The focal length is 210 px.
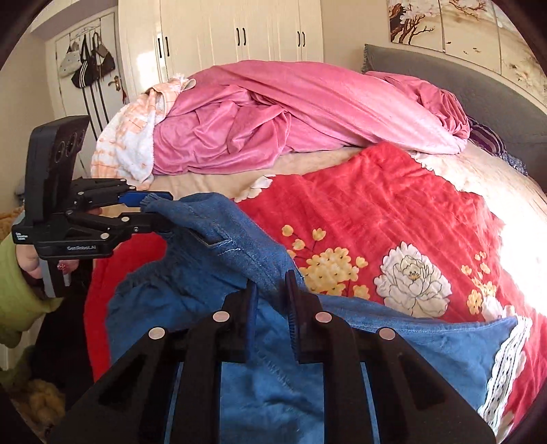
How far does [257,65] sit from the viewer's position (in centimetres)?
49.1

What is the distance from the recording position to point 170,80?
0.548 metres

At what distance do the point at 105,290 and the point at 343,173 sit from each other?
18.78 inches

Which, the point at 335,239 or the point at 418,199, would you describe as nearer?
the point at 335,239

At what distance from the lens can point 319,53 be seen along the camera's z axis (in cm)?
200.4

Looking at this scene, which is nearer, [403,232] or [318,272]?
[318,272]

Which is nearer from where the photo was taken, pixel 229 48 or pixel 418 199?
pixel 418 199

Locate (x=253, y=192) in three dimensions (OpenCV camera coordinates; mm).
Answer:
(-30, -53, 346)

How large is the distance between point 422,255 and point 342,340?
9.75 inches

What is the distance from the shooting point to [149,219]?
16.2 cm

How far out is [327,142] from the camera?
55.0cm

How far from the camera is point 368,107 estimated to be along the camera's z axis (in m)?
0.474

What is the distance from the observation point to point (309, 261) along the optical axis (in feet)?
0.837

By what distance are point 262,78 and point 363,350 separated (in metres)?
0.626

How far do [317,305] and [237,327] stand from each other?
0.037 meters

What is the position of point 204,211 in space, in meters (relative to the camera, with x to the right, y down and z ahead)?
(-0.046, -0.009, 0.138)

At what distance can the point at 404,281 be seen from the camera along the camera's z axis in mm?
212
